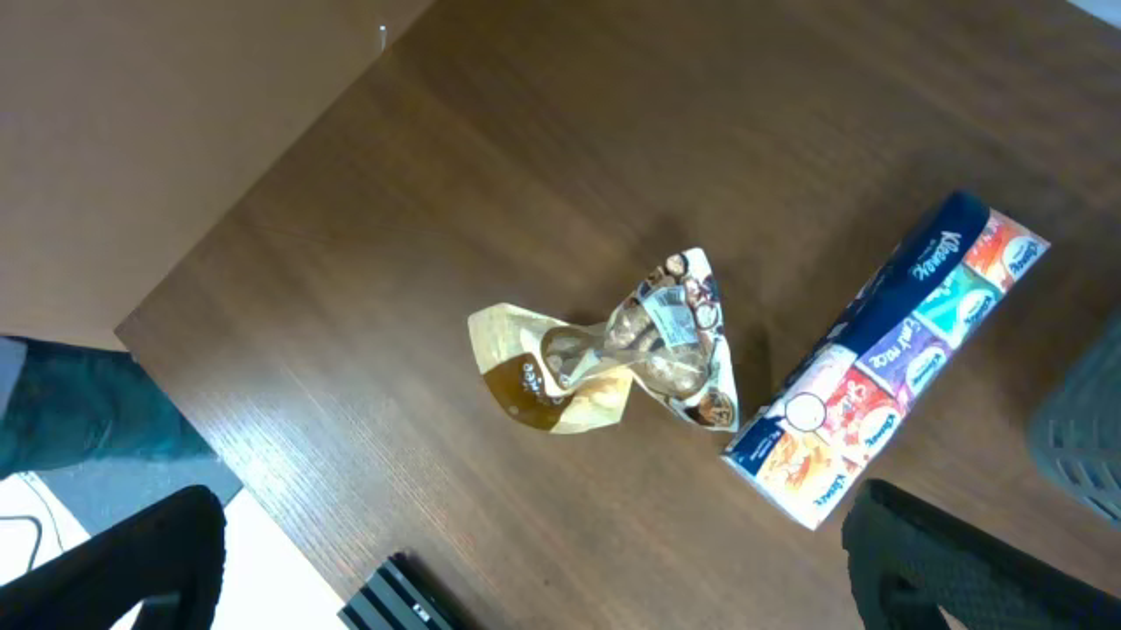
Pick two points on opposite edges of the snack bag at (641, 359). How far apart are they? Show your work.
Actual size ≈ 18.1 cm
Endpoints: (499, 401), (724, 336)
Size in pixels = √((724 - 499)² + (401 - 336)²) = 234 px
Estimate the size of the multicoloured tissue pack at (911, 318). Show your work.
Actual size ≈ 26.6 cm
Endpoints: (765, 496), (998, 213)
Size in pixels = √((998 - 765)² + (496 - 213)²) = 367 px
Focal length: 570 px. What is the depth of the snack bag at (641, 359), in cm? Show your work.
Distance = focal length · actual size / size in pixels = 570 · 18.1 / 234 = 44.1 cm
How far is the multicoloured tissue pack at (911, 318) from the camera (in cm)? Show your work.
Distance = focal length · actual size / size in pixels = 570 · 26.6 / 367 = 41.3 cm
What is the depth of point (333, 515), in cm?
48.9
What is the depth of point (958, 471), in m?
0.433
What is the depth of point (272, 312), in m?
0.537
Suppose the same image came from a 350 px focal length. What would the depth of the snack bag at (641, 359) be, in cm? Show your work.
Distance = focal length · actual size / size in pixels = 350 · 18.1 / 234 = 27.1 cm
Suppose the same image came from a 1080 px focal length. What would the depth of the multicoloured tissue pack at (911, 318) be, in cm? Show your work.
Distance = focal length · actual size / size in pixels = 1080 · 26.6 / 367 = 78.3 cm
